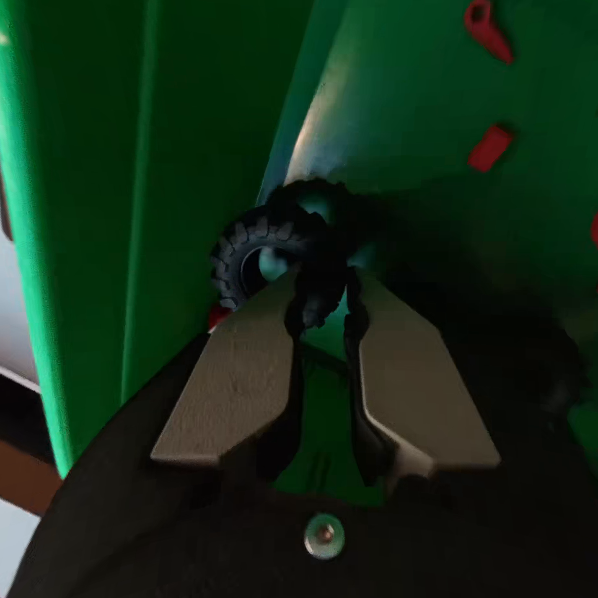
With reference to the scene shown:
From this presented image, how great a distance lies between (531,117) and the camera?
0.113 metres

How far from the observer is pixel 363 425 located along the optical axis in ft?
0.230

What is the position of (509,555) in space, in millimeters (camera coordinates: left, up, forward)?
(-30, -37, 45)

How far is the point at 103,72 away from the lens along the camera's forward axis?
67 millimetres

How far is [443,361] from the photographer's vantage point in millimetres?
82

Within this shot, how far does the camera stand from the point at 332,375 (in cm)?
20.6

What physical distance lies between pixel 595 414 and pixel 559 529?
0.572 ft

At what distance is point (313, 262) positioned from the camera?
4.83 inches

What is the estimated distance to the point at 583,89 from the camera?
4.12 inches

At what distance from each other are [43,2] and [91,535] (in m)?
0.081

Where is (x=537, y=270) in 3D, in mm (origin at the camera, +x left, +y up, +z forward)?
(-107, 12, 139)

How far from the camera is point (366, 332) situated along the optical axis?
9.4cm

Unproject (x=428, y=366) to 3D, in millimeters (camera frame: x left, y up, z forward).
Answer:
(-33, -17, 81)

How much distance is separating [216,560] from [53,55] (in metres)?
0.081

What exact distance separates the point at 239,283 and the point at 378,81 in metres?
0.091

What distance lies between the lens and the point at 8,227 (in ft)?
0.740
